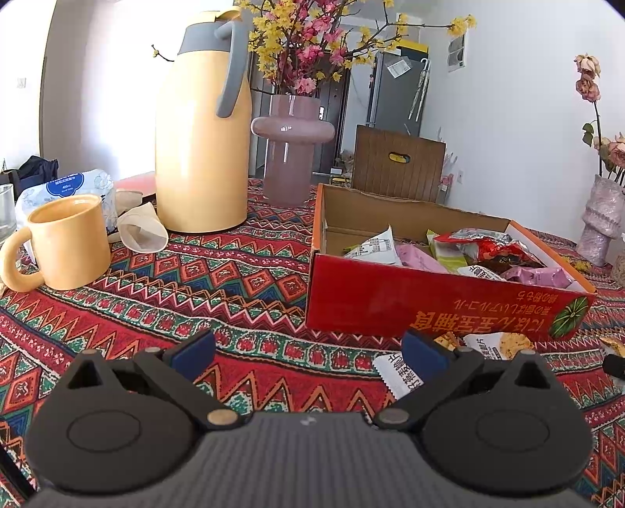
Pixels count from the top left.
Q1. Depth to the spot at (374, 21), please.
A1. about 120.8 in

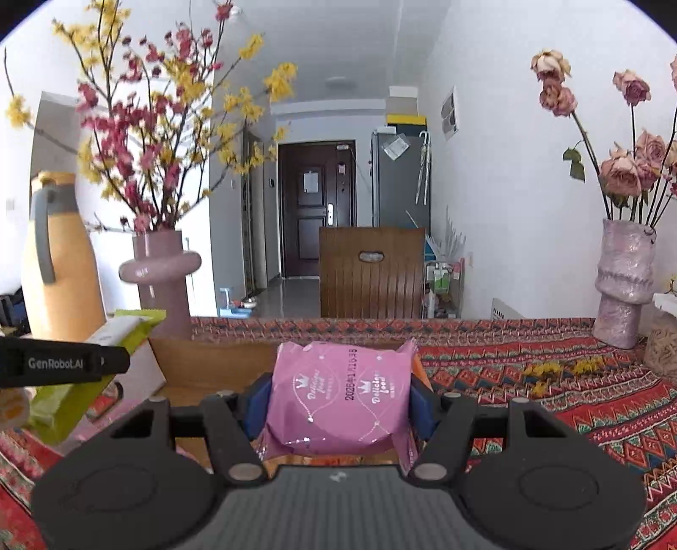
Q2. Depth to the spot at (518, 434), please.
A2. about 2.6 in

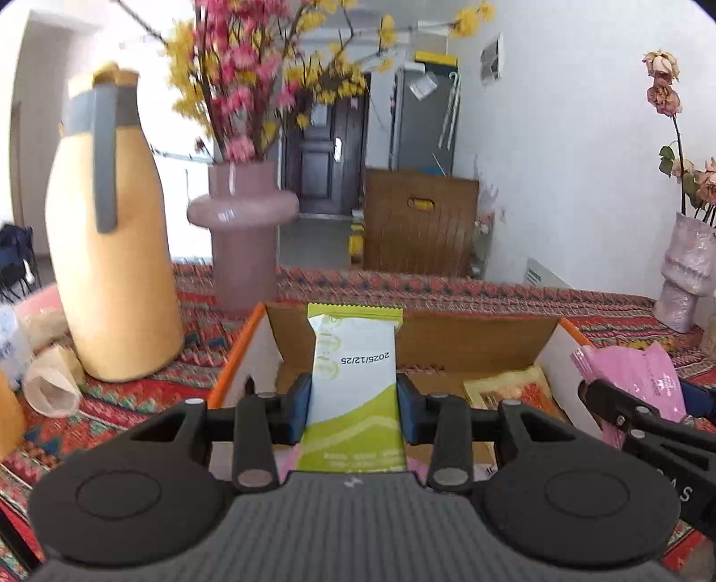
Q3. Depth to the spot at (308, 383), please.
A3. about 4.8 in

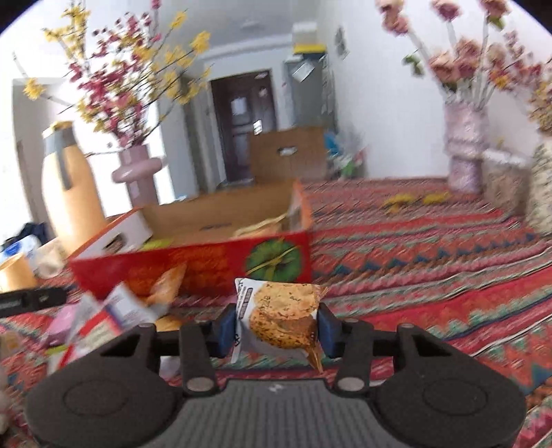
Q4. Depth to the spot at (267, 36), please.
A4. about 123.5 in

